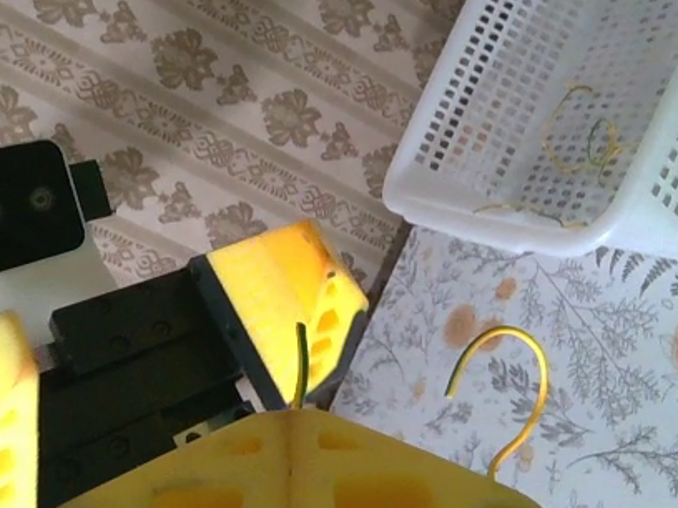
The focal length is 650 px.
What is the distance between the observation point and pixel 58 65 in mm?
613

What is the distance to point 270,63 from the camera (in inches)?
27.44

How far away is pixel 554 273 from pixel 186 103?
1.313 ft

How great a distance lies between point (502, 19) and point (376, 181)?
25.7cm

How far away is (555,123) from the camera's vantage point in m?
0.562

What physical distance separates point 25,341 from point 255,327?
3.55 inches

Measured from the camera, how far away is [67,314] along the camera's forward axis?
0.204 metres

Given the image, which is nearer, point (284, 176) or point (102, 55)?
point (102, 55)

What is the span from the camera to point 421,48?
765 millimetres

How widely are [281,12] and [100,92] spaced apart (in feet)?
0.707

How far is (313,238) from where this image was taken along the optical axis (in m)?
0.179

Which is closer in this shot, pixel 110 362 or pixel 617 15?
pixel 110 362

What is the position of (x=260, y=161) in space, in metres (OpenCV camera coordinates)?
(-0.088, -0.102, 0.710)

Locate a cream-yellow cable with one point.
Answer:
(303, 372)

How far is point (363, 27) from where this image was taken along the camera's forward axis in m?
0.732

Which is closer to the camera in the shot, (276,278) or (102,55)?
(276,278)

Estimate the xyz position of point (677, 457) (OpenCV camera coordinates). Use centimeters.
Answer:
(18.2, 10.9, 37.7)

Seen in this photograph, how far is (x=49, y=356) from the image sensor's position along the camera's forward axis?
0.203 meters
